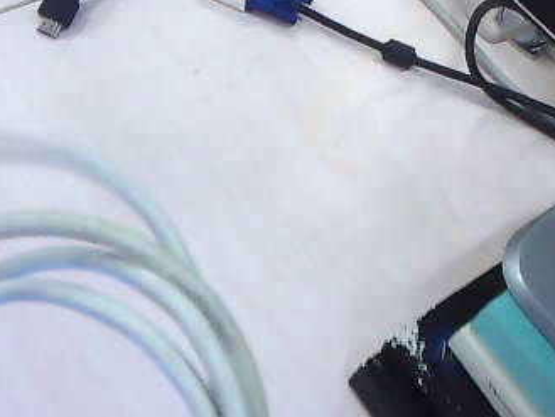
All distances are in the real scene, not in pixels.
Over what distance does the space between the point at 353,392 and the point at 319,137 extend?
0.544 feet

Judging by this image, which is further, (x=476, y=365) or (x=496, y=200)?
(x=496, y=200)

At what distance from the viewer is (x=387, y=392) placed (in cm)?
38.7

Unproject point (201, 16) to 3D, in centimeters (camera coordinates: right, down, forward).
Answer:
(-5.2, -13.3, 53.1)

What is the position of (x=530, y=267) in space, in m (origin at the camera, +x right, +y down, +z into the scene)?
(0.115, 0.027, 0.343)

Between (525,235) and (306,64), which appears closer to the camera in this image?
(525,235)

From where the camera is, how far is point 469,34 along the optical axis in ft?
1.510

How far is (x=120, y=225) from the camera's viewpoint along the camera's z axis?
1.458ft

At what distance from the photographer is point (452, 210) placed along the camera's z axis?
478mm

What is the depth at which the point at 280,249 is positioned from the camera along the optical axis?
45.0 cm

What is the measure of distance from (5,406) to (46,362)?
2.7 cm

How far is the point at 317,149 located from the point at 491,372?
19.0 cm

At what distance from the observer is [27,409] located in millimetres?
389

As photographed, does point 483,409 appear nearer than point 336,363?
Yes

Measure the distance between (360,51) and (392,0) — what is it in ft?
0.195

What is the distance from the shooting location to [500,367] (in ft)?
1.152

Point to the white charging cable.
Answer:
(66,272)

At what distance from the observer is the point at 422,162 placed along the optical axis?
0.493 m
